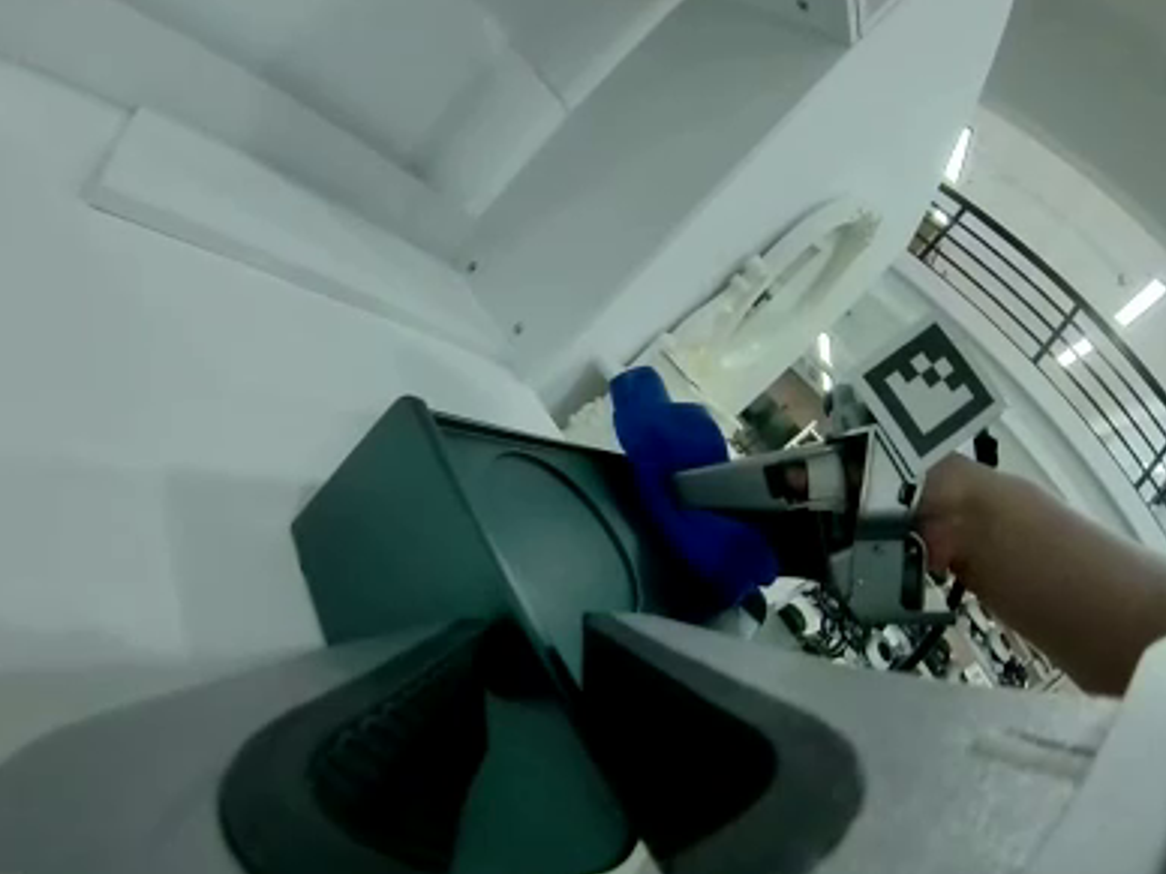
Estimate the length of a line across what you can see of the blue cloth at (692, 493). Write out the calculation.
True span ≈ 16.0 cm
Endpoints: (637, 369), (740, 599)
Span in pixels = √((740 − 637)² + (599 − 369)²) = 252 px
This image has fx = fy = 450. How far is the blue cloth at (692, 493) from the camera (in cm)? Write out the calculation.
Depth = focal length × true span ÷ span in pixels = 450 × 16.0 ÷ 252 = 28.6 cm
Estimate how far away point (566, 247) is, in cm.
49.5
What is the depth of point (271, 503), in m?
0.17
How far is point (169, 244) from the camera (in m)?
0.22
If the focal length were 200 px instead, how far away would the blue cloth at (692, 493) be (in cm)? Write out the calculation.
Depth = focal length × true span ÷ span in pixels = 200 × 16.0 ÷ 252 = 12.7 cm
